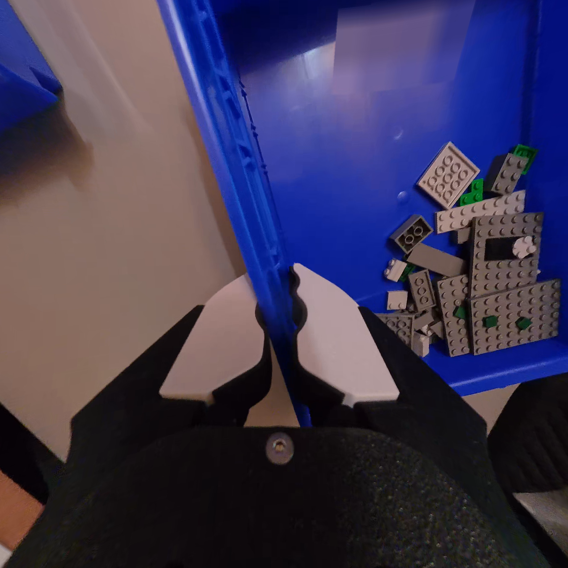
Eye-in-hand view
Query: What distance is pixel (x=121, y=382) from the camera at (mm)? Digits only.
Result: 65
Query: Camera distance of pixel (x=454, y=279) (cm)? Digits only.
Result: 19.0
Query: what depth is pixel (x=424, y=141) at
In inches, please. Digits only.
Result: 6.6
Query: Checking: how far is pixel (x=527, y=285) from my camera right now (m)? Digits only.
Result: 0.182
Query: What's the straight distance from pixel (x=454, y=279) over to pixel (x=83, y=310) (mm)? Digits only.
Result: 305
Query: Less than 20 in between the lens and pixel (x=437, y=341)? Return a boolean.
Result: True
